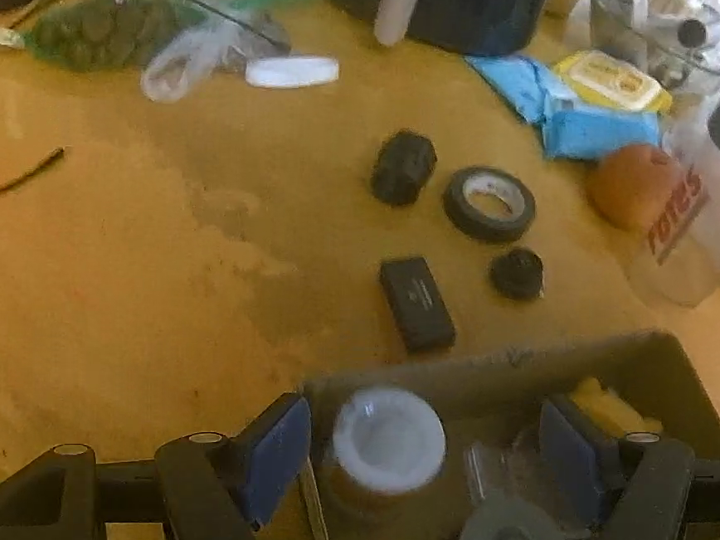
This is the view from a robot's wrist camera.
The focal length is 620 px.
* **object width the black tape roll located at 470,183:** 3 inches.
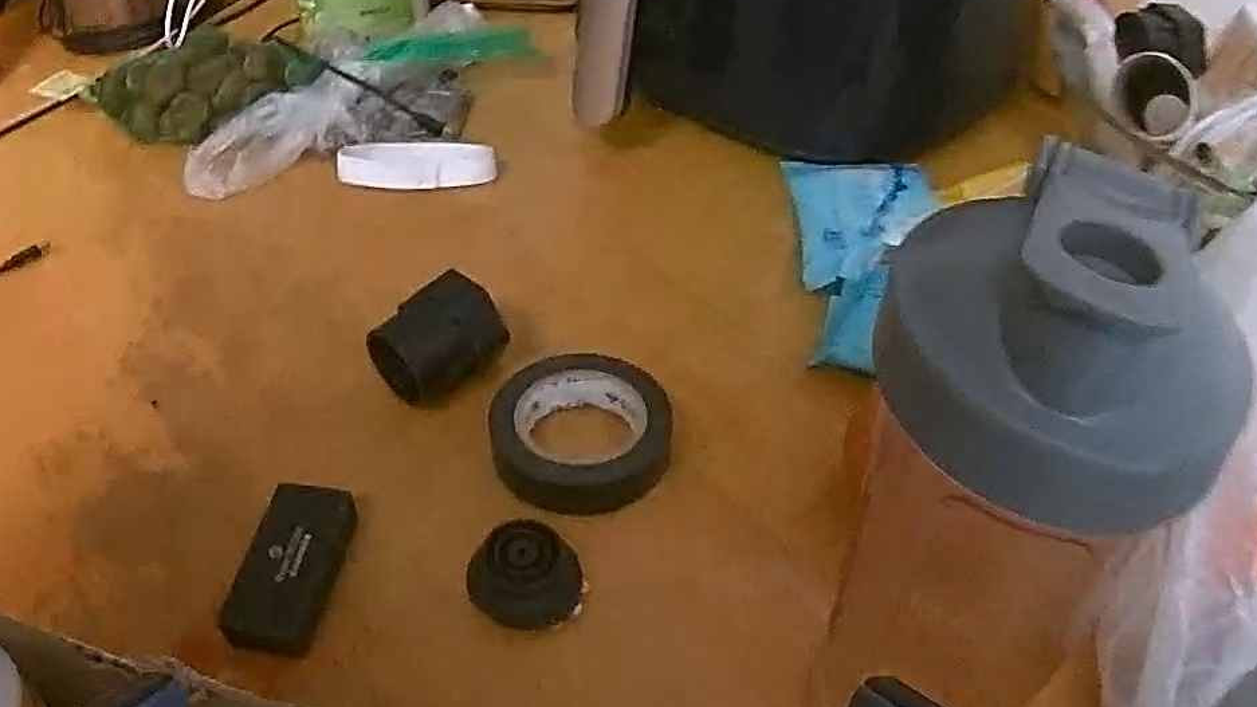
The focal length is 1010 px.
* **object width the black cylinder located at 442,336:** 2 inches.
